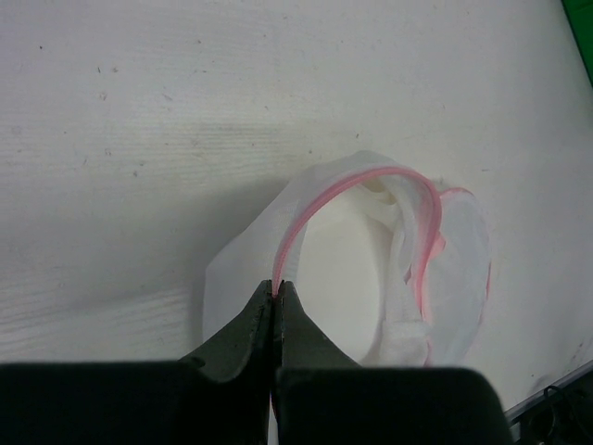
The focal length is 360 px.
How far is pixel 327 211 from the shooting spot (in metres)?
0.264

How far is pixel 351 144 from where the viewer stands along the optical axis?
278 mm

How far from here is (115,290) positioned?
0.208 meters

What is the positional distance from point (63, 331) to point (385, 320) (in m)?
0.223

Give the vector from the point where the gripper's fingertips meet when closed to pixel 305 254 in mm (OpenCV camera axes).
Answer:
(10, -4, 112)

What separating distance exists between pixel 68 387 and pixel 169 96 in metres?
0.212

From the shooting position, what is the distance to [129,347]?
0.213 metres

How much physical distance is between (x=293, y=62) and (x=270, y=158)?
69mm

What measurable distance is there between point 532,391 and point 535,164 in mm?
271

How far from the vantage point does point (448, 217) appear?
32.3 cm

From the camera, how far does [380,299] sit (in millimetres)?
292

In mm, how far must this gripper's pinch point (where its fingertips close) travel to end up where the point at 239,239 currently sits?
99

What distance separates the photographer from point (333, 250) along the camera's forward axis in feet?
0.887

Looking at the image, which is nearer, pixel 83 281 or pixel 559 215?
pixel 83 281

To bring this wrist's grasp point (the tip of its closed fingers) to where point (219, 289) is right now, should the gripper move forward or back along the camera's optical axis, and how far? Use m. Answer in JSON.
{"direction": "forward", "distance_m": 0.087}

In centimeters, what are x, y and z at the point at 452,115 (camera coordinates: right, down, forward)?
(13.8, -10.1, 32.9)

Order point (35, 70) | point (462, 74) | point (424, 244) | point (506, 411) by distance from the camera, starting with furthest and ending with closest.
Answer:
1. point (506, 411)
2. point (462, 74)
3. point (424, 244)
4. point (35, 70)

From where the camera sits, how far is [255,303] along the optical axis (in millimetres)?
114

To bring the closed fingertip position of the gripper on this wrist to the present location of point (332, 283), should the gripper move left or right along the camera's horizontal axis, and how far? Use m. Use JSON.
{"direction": "right", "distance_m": 0.030}

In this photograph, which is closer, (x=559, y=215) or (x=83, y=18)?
(x=83, y=18)

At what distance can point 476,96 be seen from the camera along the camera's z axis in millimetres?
343

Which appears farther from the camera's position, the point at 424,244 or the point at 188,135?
the point at 424,244

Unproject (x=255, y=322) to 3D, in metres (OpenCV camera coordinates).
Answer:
(-0.013, 0.026, 0.098)

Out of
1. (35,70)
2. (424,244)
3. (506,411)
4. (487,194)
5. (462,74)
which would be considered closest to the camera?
(35,70)

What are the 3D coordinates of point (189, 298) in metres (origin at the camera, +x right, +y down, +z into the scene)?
(-0.072, 0.047, 0.228)

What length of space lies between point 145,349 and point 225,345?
0.163 meters

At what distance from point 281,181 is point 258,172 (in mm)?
18
